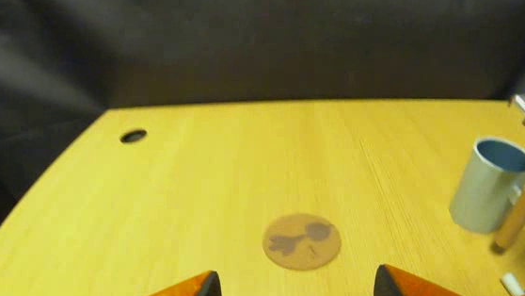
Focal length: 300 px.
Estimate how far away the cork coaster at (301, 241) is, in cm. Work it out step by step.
Real span ≈ 7.3 cm
Edges: (262, 242), (340, 242)
Span in the image = 340 - 262 = 78 px
Distance from the camera = focal length · real span / span in the image = 300 · 7.3 / 78 = 28.1 cm
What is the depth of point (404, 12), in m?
0.541
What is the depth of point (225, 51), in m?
0.546
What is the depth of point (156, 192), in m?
0.355
